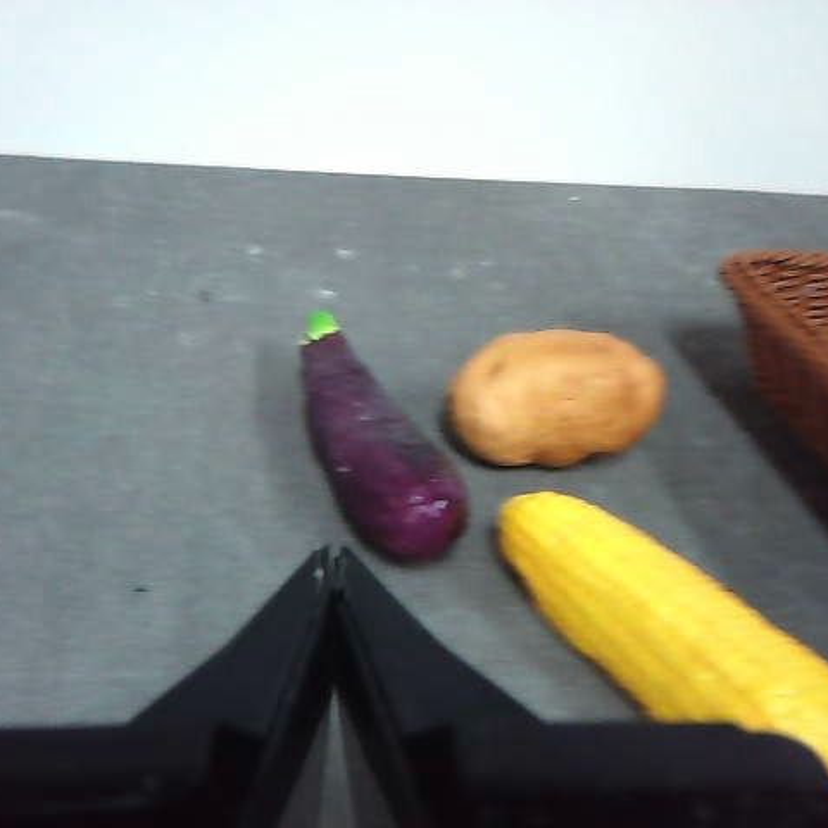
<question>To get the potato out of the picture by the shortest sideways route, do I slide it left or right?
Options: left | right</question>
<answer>right</answer>
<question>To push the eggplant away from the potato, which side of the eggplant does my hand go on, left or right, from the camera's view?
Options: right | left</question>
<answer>right</answer>
